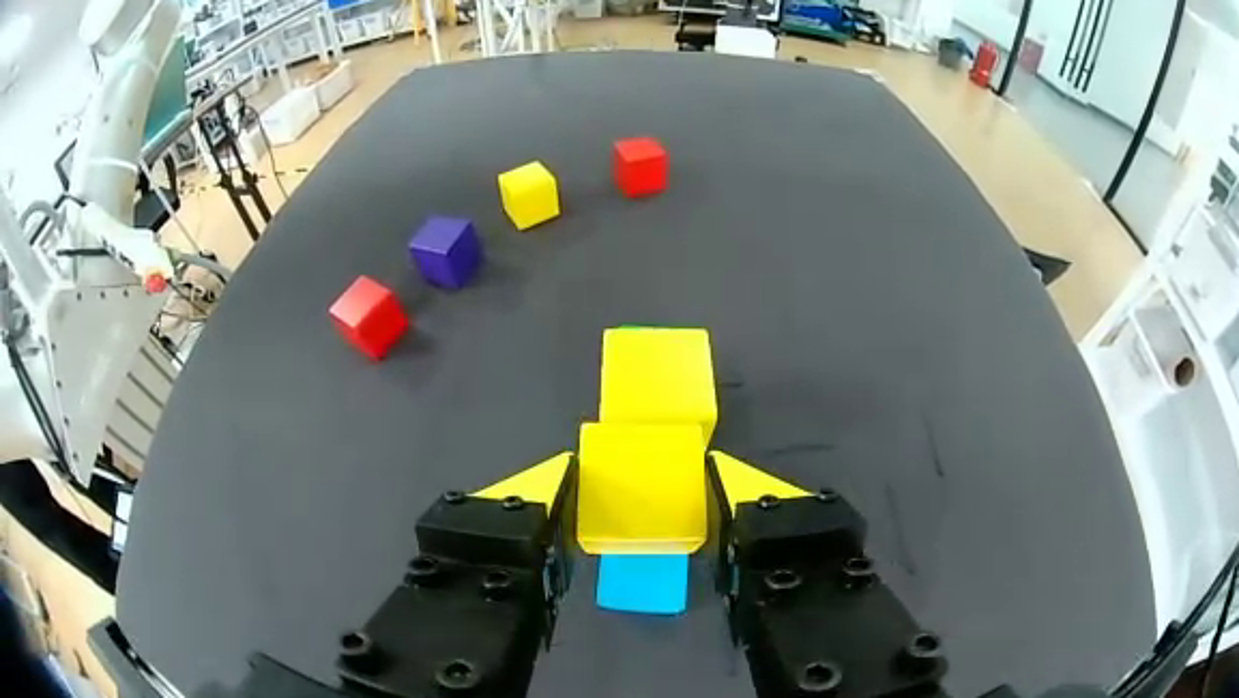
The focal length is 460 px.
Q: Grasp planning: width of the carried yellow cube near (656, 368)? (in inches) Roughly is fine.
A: 1
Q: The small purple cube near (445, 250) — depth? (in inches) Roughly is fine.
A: 9
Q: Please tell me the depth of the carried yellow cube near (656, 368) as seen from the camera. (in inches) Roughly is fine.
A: 5
